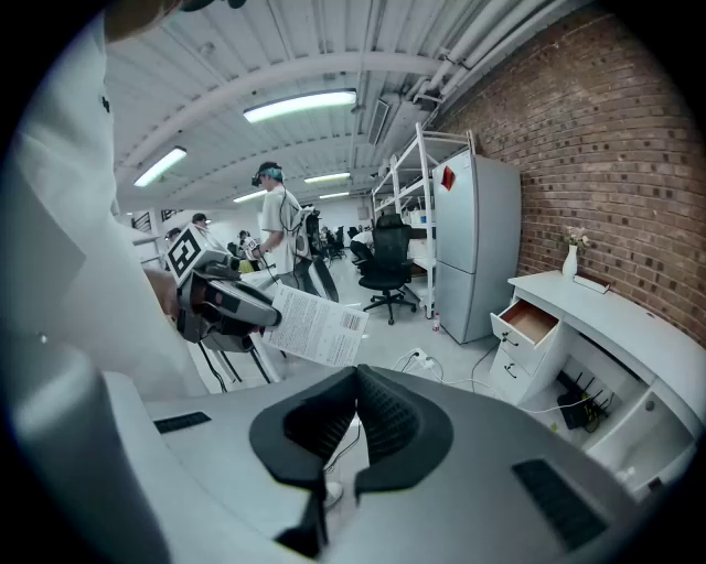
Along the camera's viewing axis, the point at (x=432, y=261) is 172 cm out.
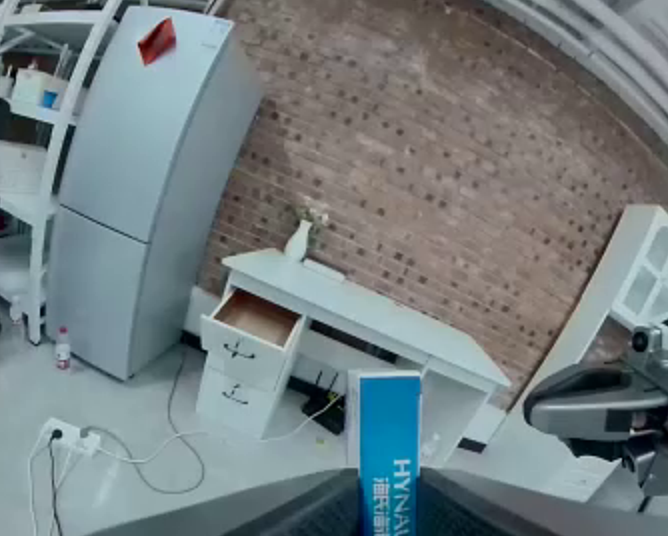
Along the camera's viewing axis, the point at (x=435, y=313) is 181 cm out.
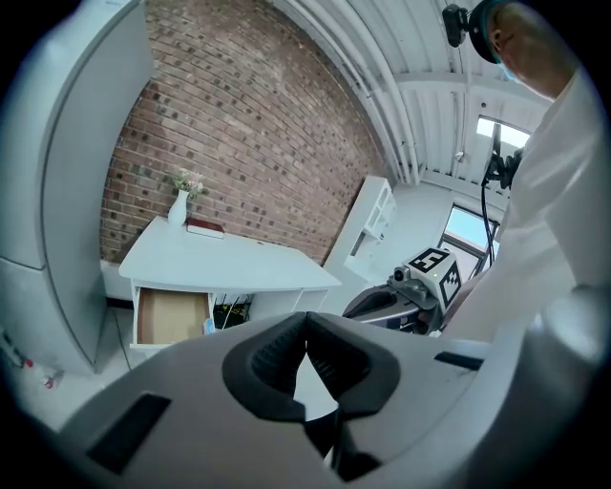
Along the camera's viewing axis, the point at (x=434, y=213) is 254 cm out.
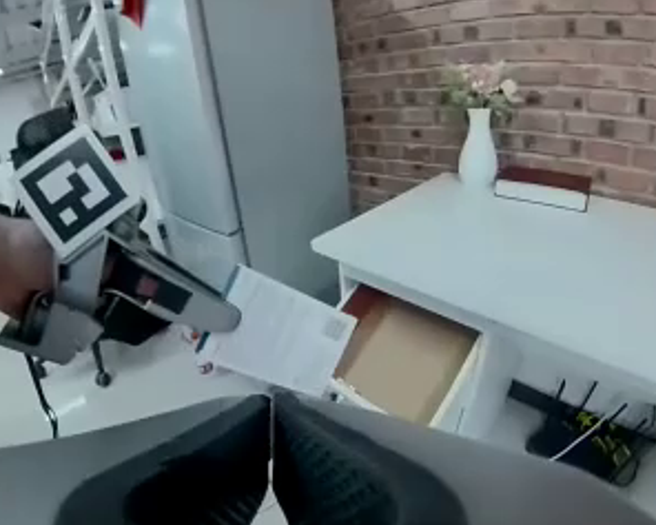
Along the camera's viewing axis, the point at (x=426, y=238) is 73 cm out.
